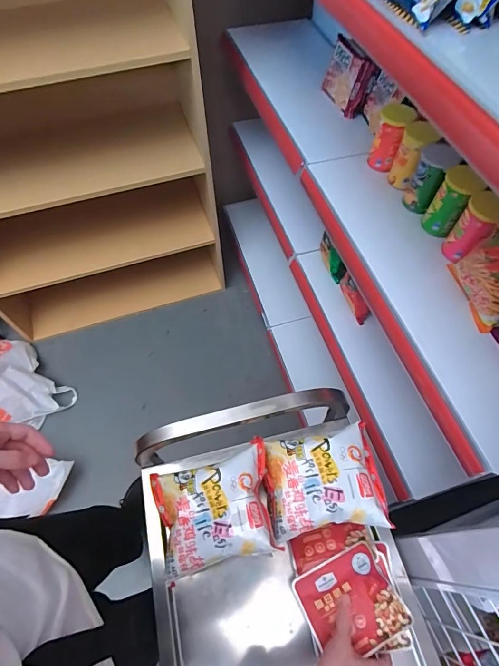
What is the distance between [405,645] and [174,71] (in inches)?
57.34

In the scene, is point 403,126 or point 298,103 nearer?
point 403,126

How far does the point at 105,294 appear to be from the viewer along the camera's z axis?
1.578 meters

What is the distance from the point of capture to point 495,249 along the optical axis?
55.2 cm

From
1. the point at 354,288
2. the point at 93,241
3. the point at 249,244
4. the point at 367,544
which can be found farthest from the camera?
the point at 249,244

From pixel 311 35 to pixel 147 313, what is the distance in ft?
3.891

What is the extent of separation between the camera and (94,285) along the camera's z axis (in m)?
1.529

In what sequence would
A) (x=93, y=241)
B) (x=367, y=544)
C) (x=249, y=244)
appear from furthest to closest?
(x=249, y=244), (x=93, y=241), (x=367, y=544)

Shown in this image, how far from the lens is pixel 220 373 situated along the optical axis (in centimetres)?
162.5

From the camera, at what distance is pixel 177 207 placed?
1292 mm

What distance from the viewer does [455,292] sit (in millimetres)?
674

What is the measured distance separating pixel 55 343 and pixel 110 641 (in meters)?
1.458

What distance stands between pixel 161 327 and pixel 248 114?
3.057ft

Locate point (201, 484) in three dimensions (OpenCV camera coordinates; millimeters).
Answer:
(-71, 222, 548)

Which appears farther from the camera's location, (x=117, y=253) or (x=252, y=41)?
(x=117, y=253)

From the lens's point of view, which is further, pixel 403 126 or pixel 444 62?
pixel 403 126

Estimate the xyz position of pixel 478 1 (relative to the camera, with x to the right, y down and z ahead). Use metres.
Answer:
(0.266, -0.386, 0.436)

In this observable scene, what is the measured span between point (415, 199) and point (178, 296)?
118.0 cm

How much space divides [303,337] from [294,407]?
33.53 inches

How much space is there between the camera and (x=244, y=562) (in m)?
1.319

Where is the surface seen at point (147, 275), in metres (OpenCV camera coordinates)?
(-0.436, -0.245, 1.602)

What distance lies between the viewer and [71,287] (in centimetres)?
150.9

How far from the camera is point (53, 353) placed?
5.346 ft
